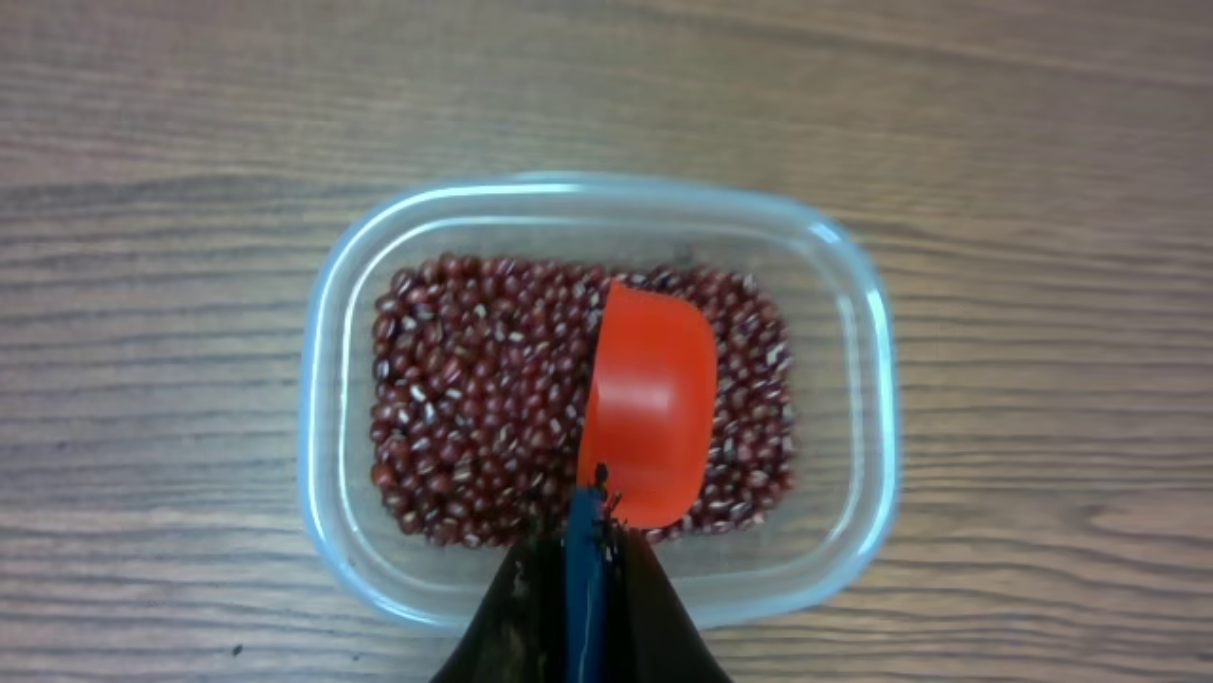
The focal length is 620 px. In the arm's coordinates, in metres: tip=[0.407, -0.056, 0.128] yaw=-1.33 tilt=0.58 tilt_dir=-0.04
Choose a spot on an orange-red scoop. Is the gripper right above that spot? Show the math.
Orange-red scoop: pixel (647, 422)
Spot straight below the gripper: (600, 564)
Offset right in the image ≈ 0.019 m
Offset up in the image ≈ 0.021 m
Image right, in the arm's axes = (cos(yaw), sin(yaw)) = (cos(-1.33), sin(-1.33)) = (0.238, -0.971)
Image up, in the arm's axes = (-sin(yaw), cos(yaw)) = (0.971, 0.238)
Move = offset right × image right + offset up × image up = 0.019 × (0.238, -0.971) + 0.021 × (0.971, 0.238) = (0.025, -0.013) m
New position = tip + move = (0.407, -0.056) + (0.025, -0.013) = (0.432, -0.069) m
Length of the move = √(0.025² + (-0.013)²) = 0.028 m
Lined up (within 0.02 m)? 0.028 ≥ 0.02, so no
